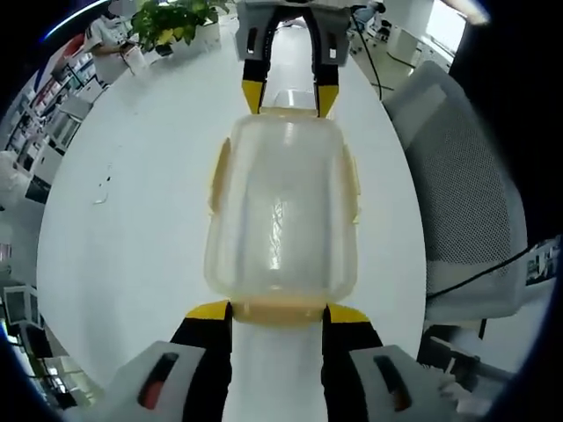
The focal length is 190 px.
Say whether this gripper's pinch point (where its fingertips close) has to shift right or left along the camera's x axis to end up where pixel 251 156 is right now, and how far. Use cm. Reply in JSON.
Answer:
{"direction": "left", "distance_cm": 2.6}

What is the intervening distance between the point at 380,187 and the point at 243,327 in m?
0.268

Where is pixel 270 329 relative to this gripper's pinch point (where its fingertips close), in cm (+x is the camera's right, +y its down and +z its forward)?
(-0.8, 8.2, 6.9)

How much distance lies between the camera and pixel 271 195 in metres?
0.184

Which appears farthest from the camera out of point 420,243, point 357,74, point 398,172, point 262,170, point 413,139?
point 357,74

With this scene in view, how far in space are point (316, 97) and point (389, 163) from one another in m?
0.184

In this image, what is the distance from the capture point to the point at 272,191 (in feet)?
0.605

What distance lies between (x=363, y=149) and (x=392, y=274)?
19.7cm

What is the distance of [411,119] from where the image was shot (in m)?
0.271

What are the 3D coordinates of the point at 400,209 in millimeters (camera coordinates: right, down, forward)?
(181, -12, 235)

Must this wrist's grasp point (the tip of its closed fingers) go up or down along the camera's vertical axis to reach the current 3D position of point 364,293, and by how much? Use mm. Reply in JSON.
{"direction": "down", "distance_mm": 44}

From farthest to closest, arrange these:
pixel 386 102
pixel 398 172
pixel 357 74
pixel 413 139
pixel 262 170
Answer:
pixel 357 74, pixel 386 102, pixel 413 139, pixel 398 172, pixel 262 170

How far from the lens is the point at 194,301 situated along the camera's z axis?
205mm

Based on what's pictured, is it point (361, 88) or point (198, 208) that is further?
point (361, 88)

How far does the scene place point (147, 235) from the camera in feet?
0.766

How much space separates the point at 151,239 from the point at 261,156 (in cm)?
20.2

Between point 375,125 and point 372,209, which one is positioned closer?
point 372,209

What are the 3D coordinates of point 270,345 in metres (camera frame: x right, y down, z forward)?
(-0.010, 0.155, 0.187)

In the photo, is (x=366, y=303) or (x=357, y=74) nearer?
(x=366, y=303)

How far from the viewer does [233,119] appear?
0.295 metres

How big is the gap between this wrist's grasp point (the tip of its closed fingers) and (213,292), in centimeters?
12.2

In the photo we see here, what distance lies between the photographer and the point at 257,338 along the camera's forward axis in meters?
0.190

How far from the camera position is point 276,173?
0.612 ft

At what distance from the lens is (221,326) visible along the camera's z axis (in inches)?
3.06

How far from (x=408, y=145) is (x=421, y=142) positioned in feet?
0.108

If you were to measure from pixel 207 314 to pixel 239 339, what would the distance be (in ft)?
0.465

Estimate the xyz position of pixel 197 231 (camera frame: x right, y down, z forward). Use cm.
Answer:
(-10.9, 1.8, 23.3)
